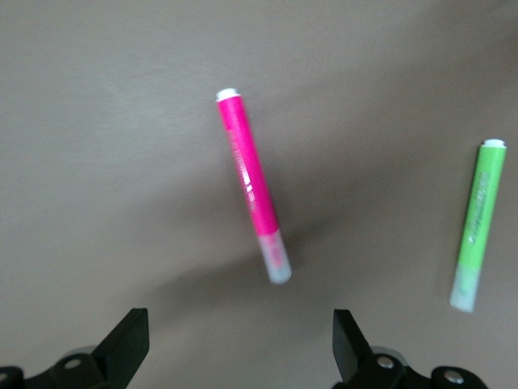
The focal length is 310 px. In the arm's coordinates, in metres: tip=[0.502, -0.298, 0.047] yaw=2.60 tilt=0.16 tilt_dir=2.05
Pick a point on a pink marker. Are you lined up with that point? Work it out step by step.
Pink marker: at (231, 105)
Going straight down, the gripper lands at: (236, 275)
Error right in the image ≈ 0.002 m
Error up in the image ≈ 0.112 m
Image right, in the arm's axes = (cos(yaw), sin(yaw)) = (cos(2.60), sin(2.60)) = (-0.857, 0.516)
Image up, in the arm's axes = (-sin(yaw), cos(yaw)) = (-0.516, -0.857)
Move = error right × image right + error up × image up = 0.002 × (-0.857, 0.516) + 0.112 × (-0.516, -0.857) = (-0.060, -0.095) m
Target = tip + move = (0.502, -0.298) + (-0.060, -0.095) = (0.442, -0.393) m
Length of the move = √((-0.060)² + (-0.095)²) = 0.112 m
Lined up (within 0.02 m)? 0.112 ≥ 0.02, so no
